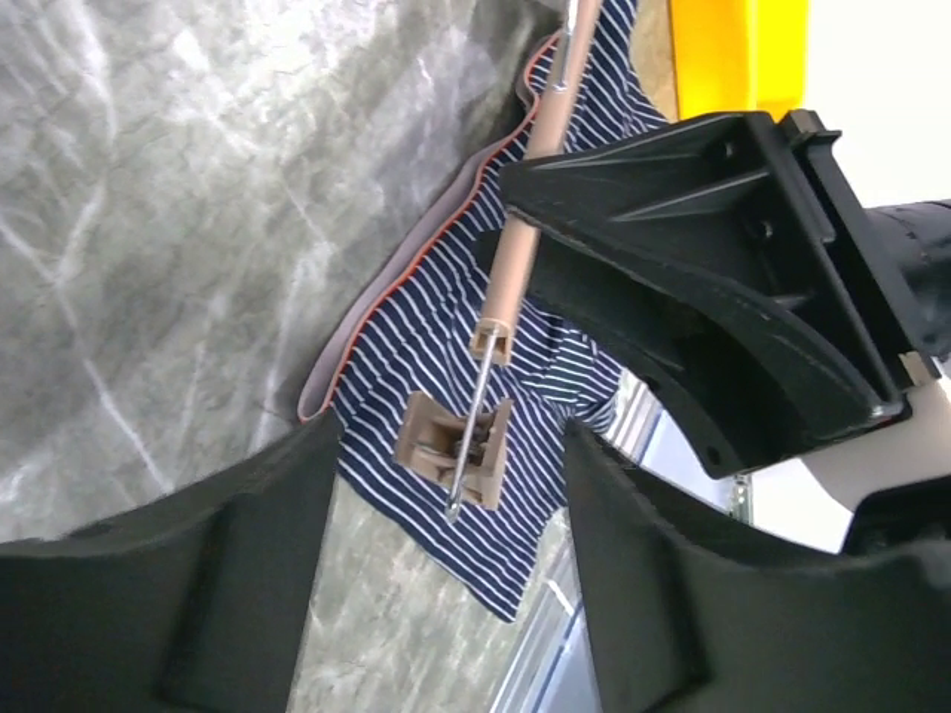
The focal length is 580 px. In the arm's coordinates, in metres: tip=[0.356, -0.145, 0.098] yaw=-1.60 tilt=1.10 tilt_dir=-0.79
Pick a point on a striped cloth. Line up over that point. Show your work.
Striped cloth: at (410, 348)
Spot straight below the gripper: (424, 423)
Gap right in the picture ≈ 0.071 m (measured parallel to the ground, though from here the point appears left of the landing spot)
Gap up in the picture ≈ 0.004 m
Picture right, in the arm's axes = (cos(yaw), sin(yaw)) = (cos(-1.60), sin(-1.60)) = (-0.029, -1.000)
Picture up, in the arm's axes = (-sin(yaw), cos(yaw)) = (1.000, -0.029)
Move = gap right × picture right + gap up × picture up = 0.071 × (-0.029, -1.000) + 0.004 × (1.000, -0.029) = (0.002, -0.071) m
New position = tip + move = (0.356, -0.145) + (0.002, -0.071) = (0.358, -0.216) m
Distance to move = √(0.002² + (-0.071)²) = 0.071 m
Lined up before the move (within 0.02 m)? 0.071 ≥ 0.02, so no
